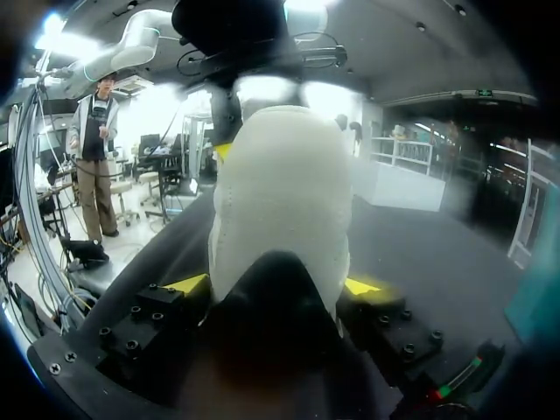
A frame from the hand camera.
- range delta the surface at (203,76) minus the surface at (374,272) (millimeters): -48
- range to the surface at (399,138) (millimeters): 3108
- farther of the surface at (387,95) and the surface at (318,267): surface at (387,95)
